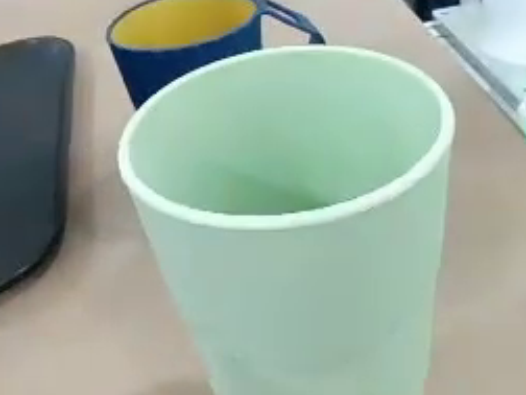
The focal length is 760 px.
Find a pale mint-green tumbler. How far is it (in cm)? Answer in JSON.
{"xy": [284, 170], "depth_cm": 24.3}
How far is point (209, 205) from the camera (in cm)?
23.4
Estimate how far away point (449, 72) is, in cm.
53.6
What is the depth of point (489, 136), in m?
0.466
